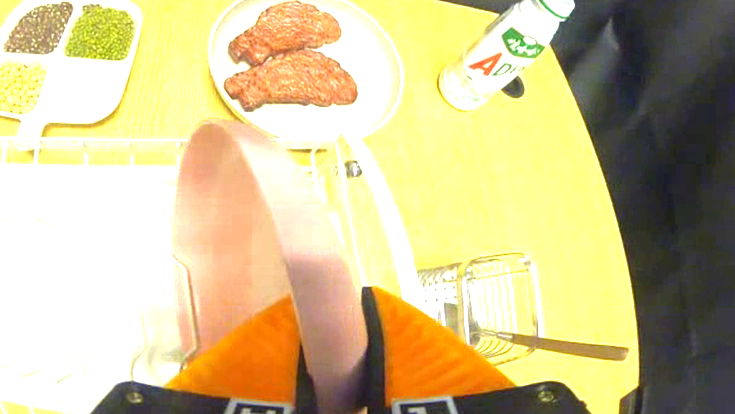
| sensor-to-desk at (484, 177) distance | 449 mm |
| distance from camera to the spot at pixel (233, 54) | 358 mm |
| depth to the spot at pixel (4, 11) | 270 mm |
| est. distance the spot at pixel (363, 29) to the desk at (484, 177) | 235 mm |
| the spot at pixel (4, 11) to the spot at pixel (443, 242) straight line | 559 mm |
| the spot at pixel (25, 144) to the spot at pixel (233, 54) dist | 220 mm |
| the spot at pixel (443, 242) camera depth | 398 mm |
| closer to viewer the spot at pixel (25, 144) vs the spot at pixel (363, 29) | The spot at pixel (25, 144) |
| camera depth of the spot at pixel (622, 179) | 758 mm |
